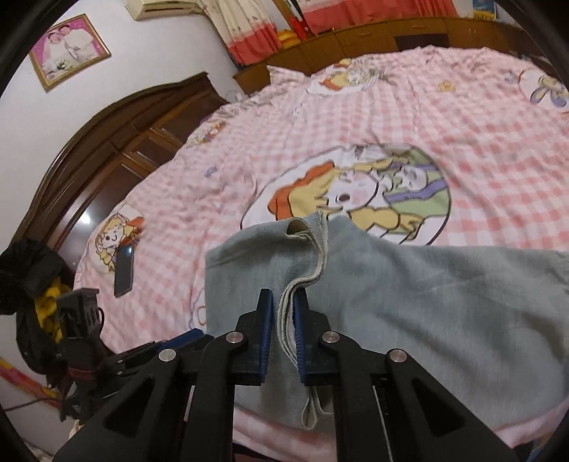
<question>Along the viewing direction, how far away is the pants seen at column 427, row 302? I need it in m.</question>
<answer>Roughly 0.150 m</answer>
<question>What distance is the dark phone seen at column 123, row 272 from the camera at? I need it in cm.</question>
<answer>Roughly 48.0 cm</answer>
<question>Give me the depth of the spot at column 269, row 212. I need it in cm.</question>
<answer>Roughly 35.1 cm</answer>
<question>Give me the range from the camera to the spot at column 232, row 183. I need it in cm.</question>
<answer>Roughly 50.9 cm</answer>
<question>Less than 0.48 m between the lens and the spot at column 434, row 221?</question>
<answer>Yes</answer>
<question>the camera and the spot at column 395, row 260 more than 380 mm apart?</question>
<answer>No</answer>
